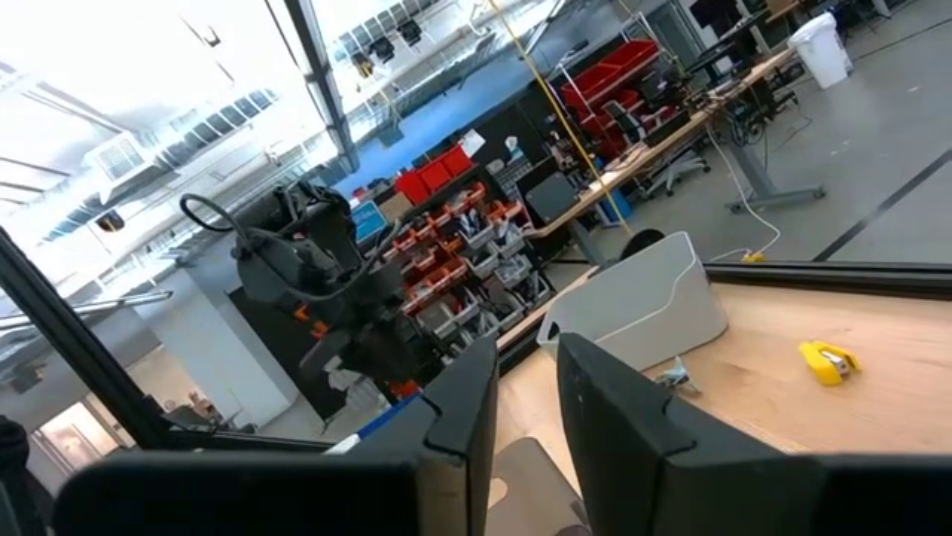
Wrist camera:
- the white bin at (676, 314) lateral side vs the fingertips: right
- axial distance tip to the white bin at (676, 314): 342 millimetres
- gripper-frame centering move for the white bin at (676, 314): right by 188 millimetres; down by 154 millimetres
